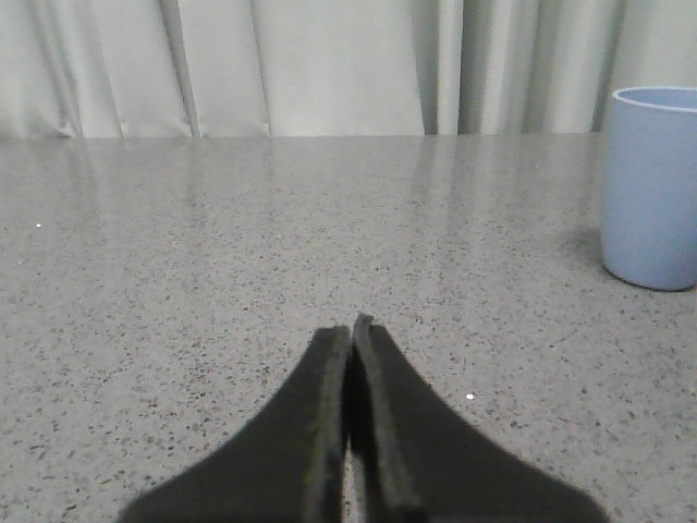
is the surface at 381,269 closer than 40 centimeters to the camera
Return a boolean.
True
which one closer to camera, the surface at 439,86 or the surface at 463,251?
The surface at 463,251.
Camera distance of the surface at 41,136?
Approximately 66.4 centimeters.
Camera distance of the surface at 120,453?
Approximately 20.4 centimeters.
the depth at the surface at 191,490?
Approximately 6.1 centimeters.
Measure the surface at 439,86 to the surface at 463,251, straight line.
Approximately 36.4 centimeters.
Camera distance of the surface at 361,411?
Approximately 9.5 centimeters.
How far do you reckon the surface at 120,453 is from the surface at 361,411?
Approximately 14.9 centimeters.
